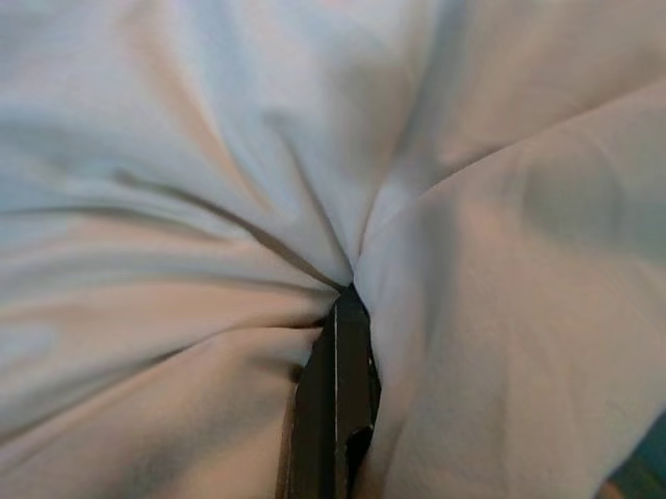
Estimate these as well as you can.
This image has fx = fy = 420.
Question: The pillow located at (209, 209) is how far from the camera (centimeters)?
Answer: 8.6 centimeters

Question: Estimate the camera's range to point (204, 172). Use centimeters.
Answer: 8.3 centimeters

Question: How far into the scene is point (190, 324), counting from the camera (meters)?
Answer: 0.080 meters

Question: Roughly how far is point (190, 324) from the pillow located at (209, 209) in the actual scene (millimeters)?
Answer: 23 millimeters

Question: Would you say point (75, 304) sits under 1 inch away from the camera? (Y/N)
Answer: N

